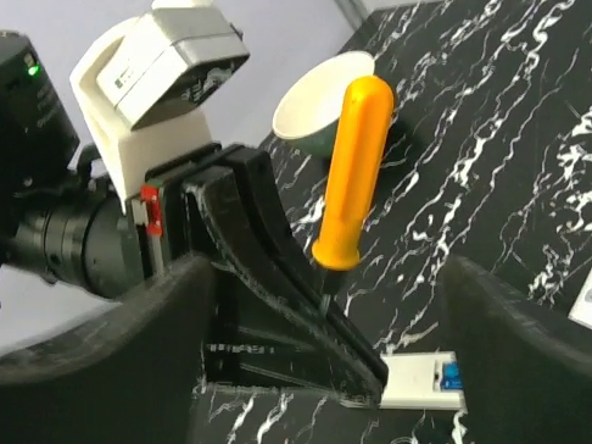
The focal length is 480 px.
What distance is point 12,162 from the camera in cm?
20.7

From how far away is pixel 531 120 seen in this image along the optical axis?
1.513 feet

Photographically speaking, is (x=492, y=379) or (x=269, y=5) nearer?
(x=492, y=379)

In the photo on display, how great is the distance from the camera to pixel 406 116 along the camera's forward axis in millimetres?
594

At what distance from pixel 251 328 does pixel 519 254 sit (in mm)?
268

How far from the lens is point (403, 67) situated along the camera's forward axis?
669 millimetres

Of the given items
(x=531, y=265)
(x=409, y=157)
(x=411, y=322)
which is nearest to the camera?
(x=531, y=265)

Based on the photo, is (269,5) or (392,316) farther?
(269,5)

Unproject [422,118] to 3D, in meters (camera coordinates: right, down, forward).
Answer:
(0.155, -0.126, 0.572)

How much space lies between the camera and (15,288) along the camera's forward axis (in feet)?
2.268

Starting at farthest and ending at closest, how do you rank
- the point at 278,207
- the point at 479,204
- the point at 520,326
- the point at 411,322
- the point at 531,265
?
the point at 479,204 > the point at 411,322 > the point at 531,265 > the point at 278,207 > the point at 520,326

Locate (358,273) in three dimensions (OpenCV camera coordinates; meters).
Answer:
(0.064, 0.052, 0.480)

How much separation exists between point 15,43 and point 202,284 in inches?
5.94

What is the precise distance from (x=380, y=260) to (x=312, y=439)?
175 mm

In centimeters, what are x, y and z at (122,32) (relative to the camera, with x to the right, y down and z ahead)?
(-6.0, -6.6, 16.7)

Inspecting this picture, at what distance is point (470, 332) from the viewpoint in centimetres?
11.6

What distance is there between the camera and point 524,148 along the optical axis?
445 mm

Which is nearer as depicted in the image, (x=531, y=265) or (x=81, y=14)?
(x=531, y=265)

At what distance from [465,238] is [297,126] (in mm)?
298

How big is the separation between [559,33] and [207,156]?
0.496m

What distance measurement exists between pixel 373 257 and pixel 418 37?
39.6 cm

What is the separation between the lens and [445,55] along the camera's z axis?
62.4 cm

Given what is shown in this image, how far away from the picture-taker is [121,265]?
209 millimetres
